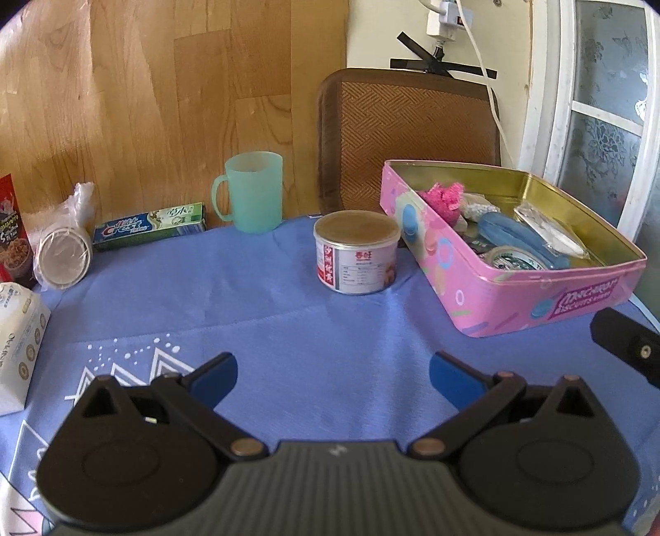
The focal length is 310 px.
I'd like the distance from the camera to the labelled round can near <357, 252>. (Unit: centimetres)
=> 26.5
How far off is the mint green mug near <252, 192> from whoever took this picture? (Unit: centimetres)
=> 37.0
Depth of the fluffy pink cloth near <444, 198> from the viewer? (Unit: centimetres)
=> 32.8
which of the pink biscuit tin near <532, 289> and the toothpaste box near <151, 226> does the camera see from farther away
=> toothpaste box
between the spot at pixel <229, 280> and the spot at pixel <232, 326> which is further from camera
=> spot at pixel <229, 280>
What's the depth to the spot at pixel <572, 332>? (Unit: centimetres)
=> 23.9
